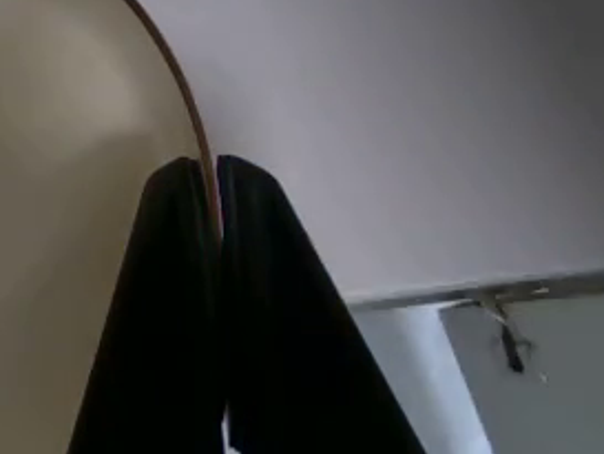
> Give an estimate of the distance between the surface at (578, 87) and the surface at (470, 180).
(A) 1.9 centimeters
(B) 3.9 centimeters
(B) 3.9 centimeters
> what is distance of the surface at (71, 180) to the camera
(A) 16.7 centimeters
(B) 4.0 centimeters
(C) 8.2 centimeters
(A) 16.7 centimeters
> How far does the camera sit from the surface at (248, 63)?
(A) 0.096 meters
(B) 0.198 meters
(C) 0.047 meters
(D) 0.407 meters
(B) 0.198 meters
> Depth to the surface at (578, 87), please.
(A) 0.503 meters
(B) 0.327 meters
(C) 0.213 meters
(C) 0.213 meters
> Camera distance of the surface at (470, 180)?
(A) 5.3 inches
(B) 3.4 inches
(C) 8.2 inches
(C) 8.2 inches
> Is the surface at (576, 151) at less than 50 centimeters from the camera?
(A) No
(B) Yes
(B) Yes
